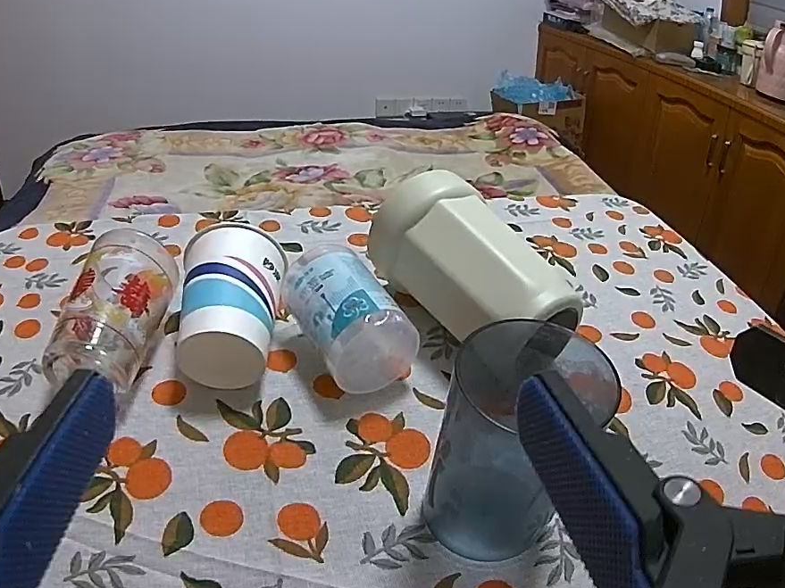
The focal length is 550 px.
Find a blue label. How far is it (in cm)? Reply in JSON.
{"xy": [347, 317], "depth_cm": 29.5}
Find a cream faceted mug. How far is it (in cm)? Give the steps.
Position in the image: (471, 263)
Edge pixels: (430, 313), (509, 226)
Span in pixels = √((509 − 430)² + (313 − 226)²) = 118 px
Real span ≈ 7.4 cm
Distance = focal length × real span ÷ span in pixels = 550 × 7.4 ÷ 118 = 34.5 cm
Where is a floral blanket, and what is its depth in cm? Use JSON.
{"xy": [323, 161], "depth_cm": 132.1}
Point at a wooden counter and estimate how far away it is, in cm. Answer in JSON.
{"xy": [725, 134], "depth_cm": 127.3}
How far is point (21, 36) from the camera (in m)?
1.940
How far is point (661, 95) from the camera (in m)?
1.538
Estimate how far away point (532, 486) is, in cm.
17.6
